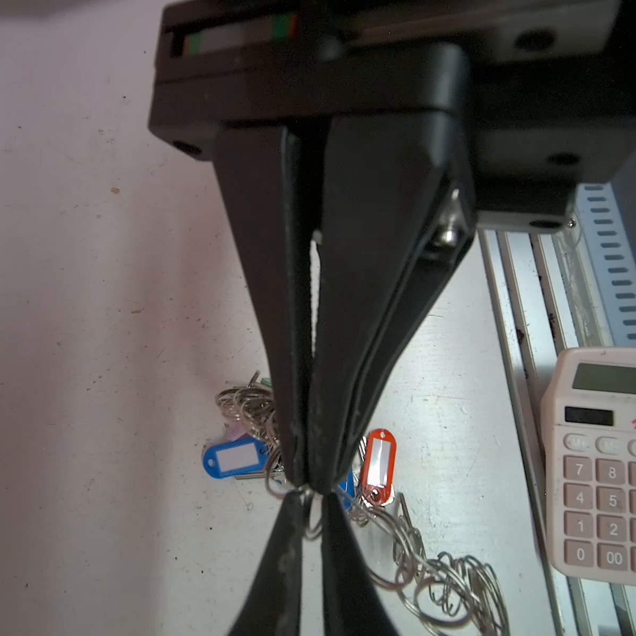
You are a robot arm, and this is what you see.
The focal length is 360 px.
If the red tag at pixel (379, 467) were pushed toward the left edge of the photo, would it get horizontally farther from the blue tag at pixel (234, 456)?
no
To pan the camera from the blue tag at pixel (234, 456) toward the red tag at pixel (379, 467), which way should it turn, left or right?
right
